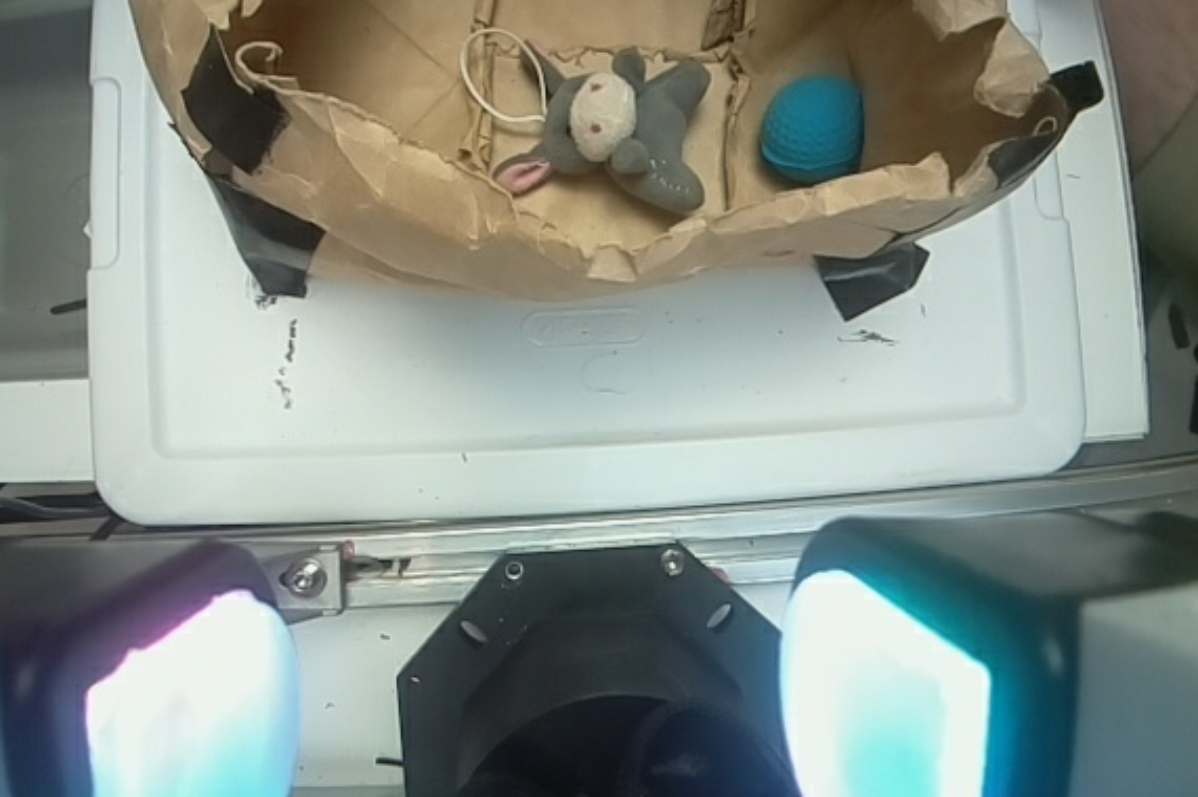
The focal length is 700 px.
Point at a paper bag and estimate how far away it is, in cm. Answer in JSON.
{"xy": [399, 208], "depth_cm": 15.9}
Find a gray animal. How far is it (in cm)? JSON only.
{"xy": [619, 126], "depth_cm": 24.8}
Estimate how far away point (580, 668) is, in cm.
22.1
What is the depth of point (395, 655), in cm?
27.5
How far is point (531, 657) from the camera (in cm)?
23.7
